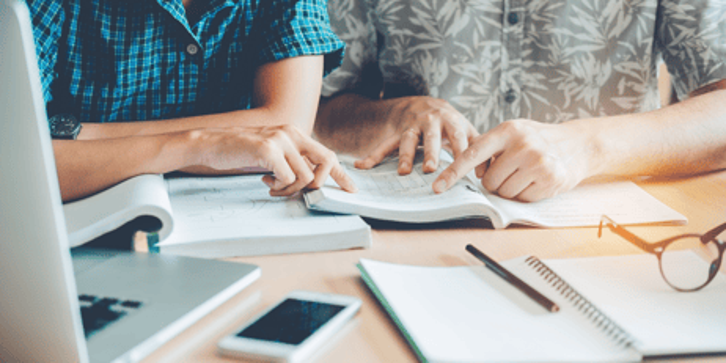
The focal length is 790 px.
[INFO] Distance (the open book seen at (484,203), the pencil seen at (513,280)) (cm): 18
[INFO] excess range of the open book seen at (484,203) relative to the pencil seen at (513,280) (cm): 17
[INFO] depth to the spot at (189,65) (cm): 116
[INFO] range the spot at (47,192) to the eyeglass lens seen at (689,263) (cm): 51
